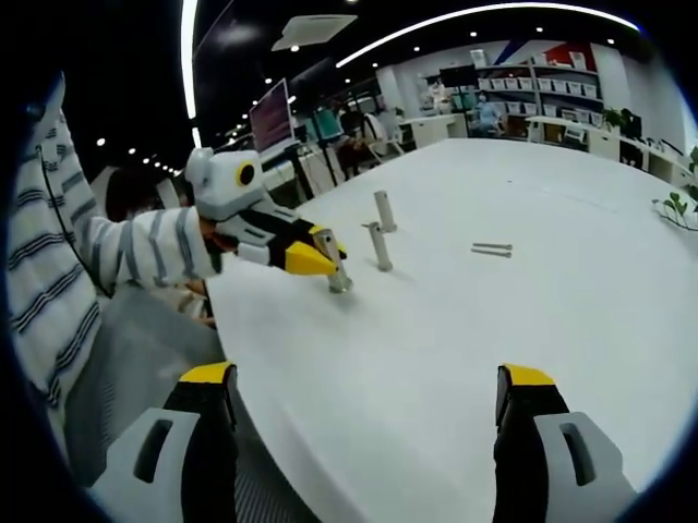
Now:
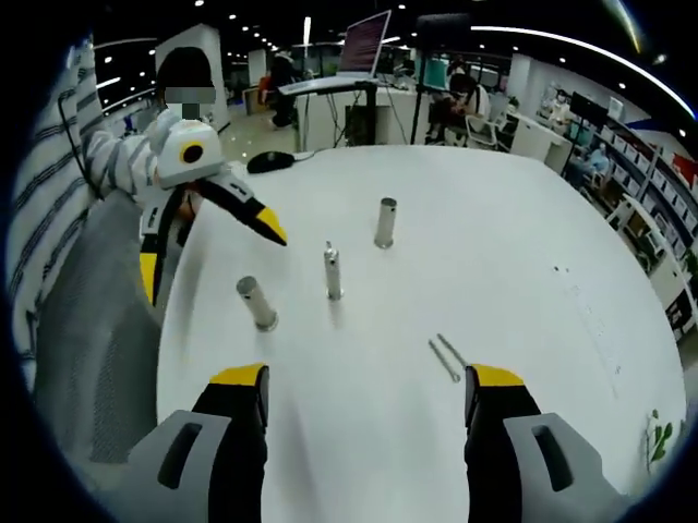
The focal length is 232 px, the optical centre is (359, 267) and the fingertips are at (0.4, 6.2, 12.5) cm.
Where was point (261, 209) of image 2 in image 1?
[311, 227]
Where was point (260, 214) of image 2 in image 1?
[311, 230]
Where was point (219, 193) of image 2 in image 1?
[265, 221]
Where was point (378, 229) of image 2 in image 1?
[381, 217]
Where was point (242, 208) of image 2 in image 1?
[292, 229]
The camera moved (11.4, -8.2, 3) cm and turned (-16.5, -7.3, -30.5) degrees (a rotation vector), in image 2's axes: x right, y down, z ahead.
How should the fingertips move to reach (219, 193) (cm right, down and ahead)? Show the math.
Same point in image 1: (265, 221)
Lens distortion: too large to triangulate
Depth by eye ~ 22.0 cm
Right of the camera ~ -15.9 cm
Down from the camera ~ -8.4 cm
From the fingertips = (right, down, depth) - fingertips = (-15.9, -8.4, 22.0) - (0.4, 6.2, 12.5) = (-16.3, -14.6, 9.5) cm
If I closed now, would that point be between the fingertips? no
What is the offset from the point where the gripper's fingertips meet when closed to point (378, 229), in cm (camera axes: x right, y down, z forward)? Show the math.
Same point in image 1: (381, 217)
Lens distortion: small
Corrected for the turn = (381, 217) rotated by (16.5, 7.3, 30.5) degrees = (459, 171)
Parallax in x = 459 - 378 = 81 px
Pixels from centre = 459 - 359 = 100 px
Depth = (focal length * move right - pixels from centre * move ahead) / parallax = (232 * 11.4 - 100 * 3) / 81 = (2644.8 - 300) / 81 = 2344.8 / 81 = 28.9 cm
Right of the camera = (x - centre x) * depth / focal length = (378 - 359) * 28.9 / 232 = 2.4 cm
Down from the camera = (y - centre y) * depth / focal length = (229 - 267) * 28.9 / 232 = -4.7 cm
From the fingertips = (right, down, depth) - fingertips = (2.4, -4.7, 28.9) - (0.4, 6.2, 12.5) = (2.0, -10.9, 16.4) cm
If I closed now, would that point be between the fingertips? no
